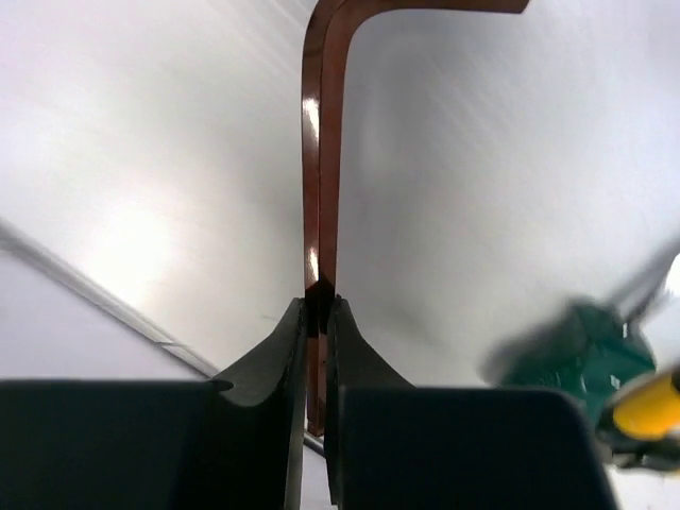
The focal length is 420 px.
Operator: Is it the surface at (235, 355) or the surface at (577, 303) that's closer to the camera?
Robot: The surface at (577, 303)
Operator: Order the surface at (464, 28) and the surface at (556, 282) by distance to the camera: which is closest?
Robot: The surface at (464, 28)
Operator: At what distance from the camera does the surface at (190, 17) appear (centimeters)?
Robot: Approximately 11.7 centimetres
Operator: The surface at (133, 33) is how far from the camera (centimeters)?
Robot: Approximately 12.4 centimetres
